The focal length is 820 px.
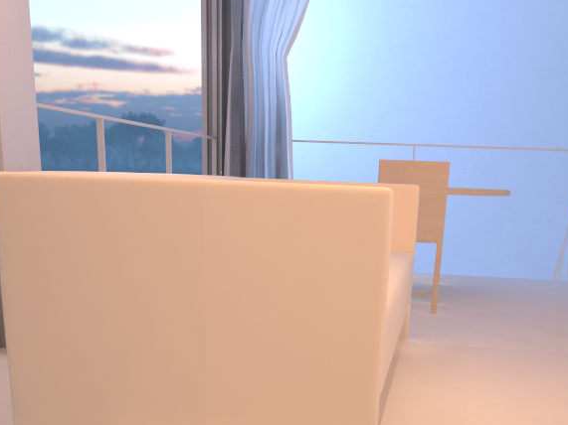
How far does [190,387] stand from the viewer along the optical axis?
41.2 inches

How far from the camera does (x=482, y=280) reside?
3.28m

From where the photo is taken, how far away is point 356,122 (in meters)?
9.60

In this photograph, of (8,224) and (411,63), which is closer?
(8,224)

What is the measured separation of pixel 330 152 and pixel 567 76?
8.31 feet

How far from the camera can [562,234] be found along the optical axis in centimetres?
922

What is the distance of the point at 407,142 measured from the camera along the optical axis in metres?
9.51

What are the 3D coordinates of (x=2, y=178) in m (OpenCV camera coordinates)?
(-0.34, -0.03, 1.08)

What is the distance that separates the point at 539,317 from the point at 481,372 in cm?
83

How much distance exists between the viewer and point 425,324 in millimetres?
2198

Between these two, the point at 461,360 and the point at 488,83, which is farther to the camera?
the point at 488,83

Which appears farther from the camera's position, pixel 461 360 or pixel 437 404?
pixel 461 360

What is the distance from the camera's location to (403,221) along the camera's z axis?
6.37ft

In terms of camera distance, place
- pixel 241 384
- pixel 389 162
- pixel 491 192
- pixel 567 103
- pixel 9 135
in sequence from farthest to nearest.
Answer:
1. pixel 567 103
2. pixel 491 192
3. pixel 389 162
4. pixel 9 135
5. pixel 241 384

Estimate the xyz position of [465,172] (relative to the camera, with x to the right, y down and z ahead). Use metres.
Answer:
(1.95, -0.39, 9.39)

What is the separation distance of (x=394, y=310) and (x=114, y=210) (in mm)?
421

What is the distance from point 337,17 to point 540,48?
211 centimetres

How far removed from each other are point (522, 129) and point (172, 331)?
8703 mm

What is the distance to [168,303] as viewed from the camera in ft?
3.43

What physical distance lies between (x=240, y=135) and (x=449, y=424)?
2259 millimetres

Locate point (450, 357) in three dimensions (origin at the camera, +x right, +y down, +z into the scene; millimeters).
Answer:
(359, 303, 1762)

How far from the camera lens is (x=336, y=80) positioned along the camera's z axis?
963cm

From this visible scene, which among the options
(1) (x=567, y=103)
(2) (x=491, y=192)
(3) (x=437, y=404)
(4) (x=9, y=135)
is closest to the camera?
(3) (x=437, y=404)
